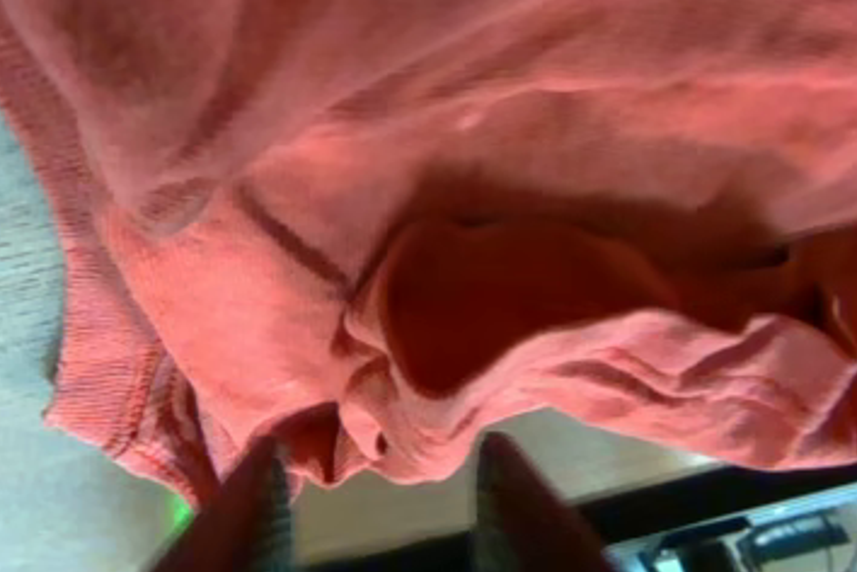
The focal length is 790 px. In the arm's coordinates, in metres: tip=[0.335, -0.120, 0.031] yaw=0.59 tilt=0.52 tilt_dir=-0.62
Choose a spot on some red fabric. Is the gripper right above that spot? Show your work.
Red fabric: at (577, 86)
Spot straight below the gripper: (345, 284)
Error right in the image ≈ 0.030 m
Error up in the image ≈ 0.029 m
Image right, in the arm's axes = (cos(yaw), sin(yaw)) = (cos(0.59), sin(0.59)) = (0.831, 0.556)
Image up, in the arm's axes = (-sin(yaw), cos(yaw)) = (-0.556, 0.831)
Move = error right · image right + error up · image up = 0.030 · (0.831, 0.556) + 0.029 · (-0.556, 0.831) = (0.009, 0.041) m
Target = tip + move = (0.335, -0.120) + (0.009, 0.041) = (0.344, -0.079) m
Length of the move = √(0.009² + 0.041²) = 0.042 m
Lined up (within 0.02 m)? 0.042 ≥ 0.02, so no
